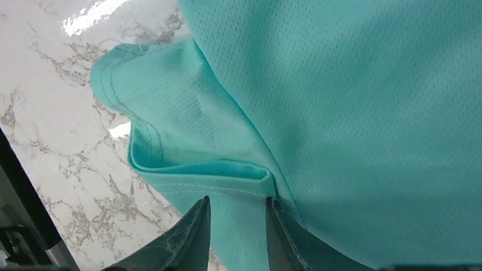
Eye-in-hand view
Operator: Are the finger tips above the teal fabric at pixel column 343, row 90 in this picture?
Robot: no
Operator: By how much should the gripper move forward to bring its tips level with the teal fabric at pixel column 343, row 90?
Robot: 1.4 centimeters
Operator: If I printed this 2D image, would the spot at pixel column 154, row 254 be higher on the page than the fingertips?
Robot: no
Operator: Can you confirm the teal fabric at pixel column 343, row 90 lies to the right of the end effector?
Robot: yes
